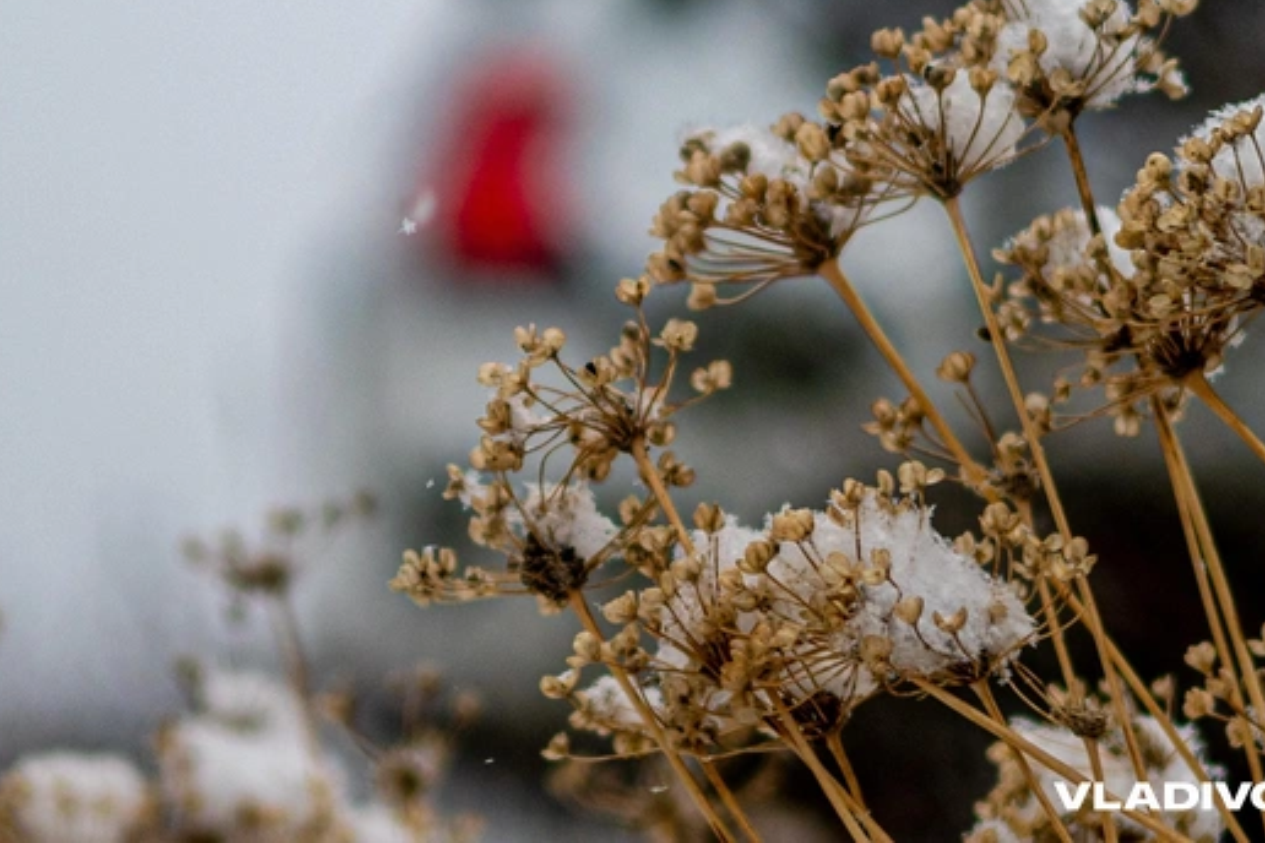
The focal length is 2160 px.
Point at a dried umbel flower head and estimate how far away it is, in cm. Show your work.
Location: (805, 621)
Edges: (574, 699), (1016, 586)
Size in pixels = √((1016 - 574)² + (699 - 586)²) = 456 px
Actual size ≈ 5.6 cm
Depth = focal length · actual size / size in pixels = 2160 · 5.6 / 456 = 26.5 cm
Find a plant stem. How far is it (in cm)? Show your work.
Location: (1043, 469)
Edges: (949, 199), (1146, 778)
Size in pixels = √((1146 - 949)² + (778 - 199)²) = 612 px
Actual size ≈ 7.8 cm
Depth = focal length · actual size / size in pixels = 2160 · 7.8 / 612 = 27.5 cm
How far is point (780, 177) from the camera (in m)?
0.275
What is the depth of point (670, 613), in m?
0.266
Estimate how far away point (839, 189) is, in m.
0.268
